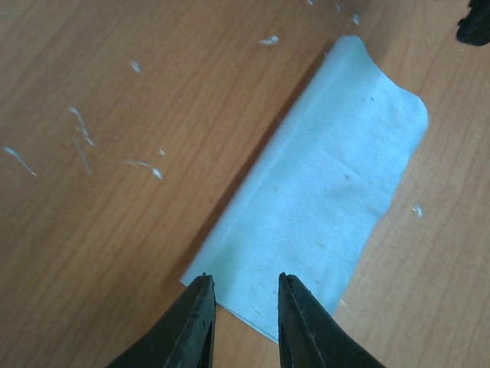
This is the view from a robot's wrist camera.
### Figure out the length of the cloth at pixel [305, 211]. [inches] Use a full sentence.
In the real world, the longest dimension of the cloth at pixel [305, 211] is about 5.5 in.

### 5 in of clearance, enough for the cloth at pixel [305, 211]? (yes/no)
yes

